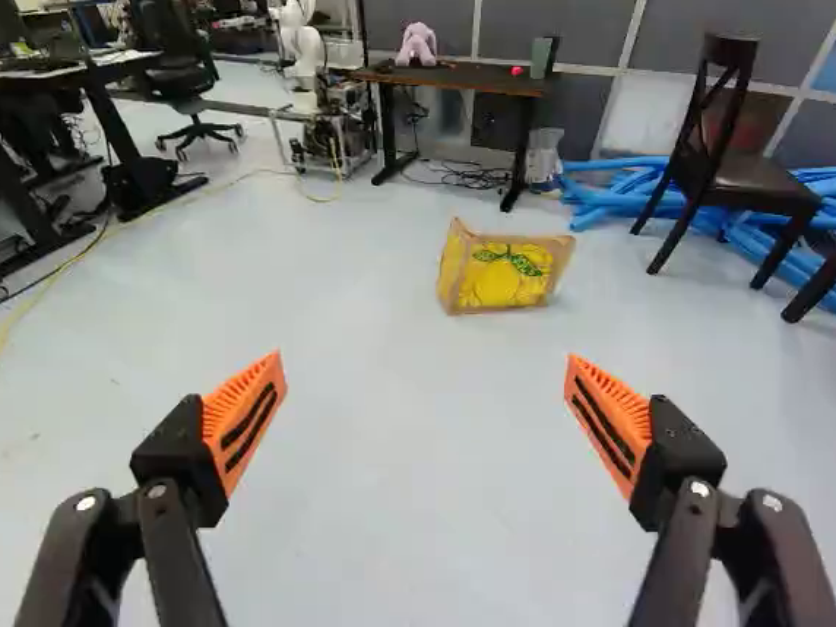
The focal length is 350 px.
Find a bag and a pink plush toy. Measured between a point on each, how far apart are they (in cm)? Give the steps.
Bag: at (503, 271), depth ≈ 134.2 cm
Pink plush toy: at (418, 44), depth ≈ 190.4 cm
Gap in the image plane ≈ 131.5 cm
Depth gap = 190.4 − 134.2 = 56.2 cm
Straight-line distance = √(gap in the image plane² + depth gap²) = √(131.5² + 56.2²) = 143.0 cm
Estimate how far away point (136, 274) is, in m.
1.586
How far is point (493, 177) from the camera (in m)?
2.350
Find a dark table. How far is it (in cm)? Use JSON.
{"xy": [456, 76], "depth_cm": 178.7}
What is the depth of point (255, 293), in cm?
148.5
